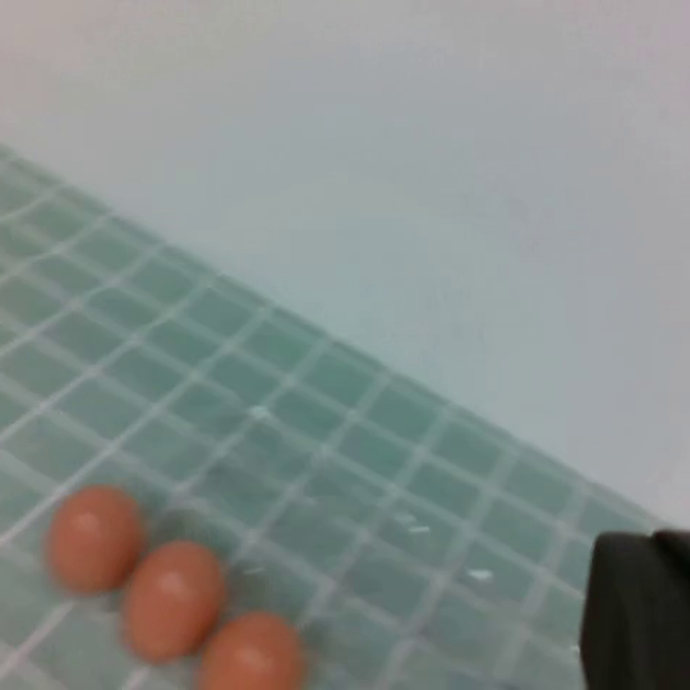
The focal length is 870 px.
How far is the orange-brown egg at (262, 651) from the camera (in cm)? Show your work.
Actual size ≈ 3.9 cm
Endpoints: (207, 651), (301, 651)
Apparent size = 301 − 207 = 94 px
Depth = focal length × actual size ÷ apparent size = 870 × 3.9 ÷ 94 = 36.1 cm
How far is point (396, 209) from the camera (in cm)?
49.7
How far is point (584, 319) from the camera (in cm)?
48.2
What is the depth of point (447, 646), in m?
0.431
